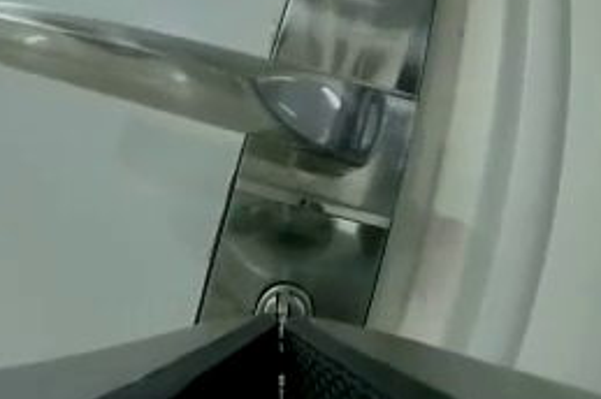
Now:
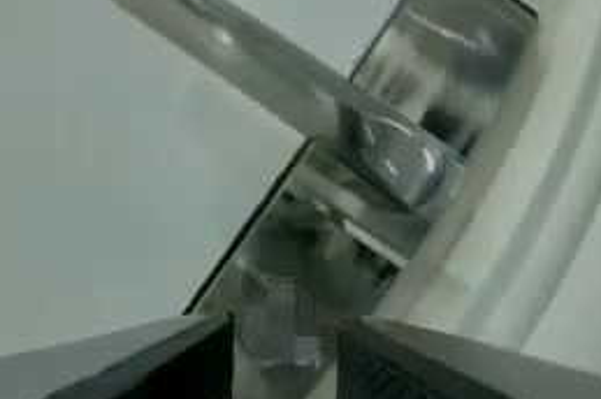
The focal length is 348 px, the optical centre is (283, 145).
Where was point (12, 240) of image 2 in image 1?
[10, 323]
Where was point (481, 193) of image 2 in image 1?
[445, 121]
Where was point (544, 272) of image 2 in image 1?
[536, 178]
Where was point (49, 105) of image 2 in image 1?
[3, 182]
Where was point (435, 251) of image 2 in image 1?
[418, 197]
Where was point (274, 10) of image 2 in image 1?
[181, 17]
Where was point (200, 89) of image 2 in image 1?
[134, 117]
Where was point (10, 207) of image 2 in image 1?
out of view
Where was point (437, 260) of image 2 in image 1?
[424, 205]
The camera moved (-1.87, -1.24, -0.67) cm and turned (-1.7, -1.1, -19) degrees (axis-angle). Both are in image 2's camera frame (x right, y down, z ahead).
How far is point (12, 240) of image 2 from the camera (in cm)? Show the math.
In image 1: (10, 323)
Lens distortion: too large to triangulate
Depth by eye ≈ 15.7 cm
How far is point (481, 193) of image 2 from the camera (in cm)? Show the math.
In image 1: (445, 121)
Lens distortion: too large to triangulate
Depth by eye ≈ 15.1 cm
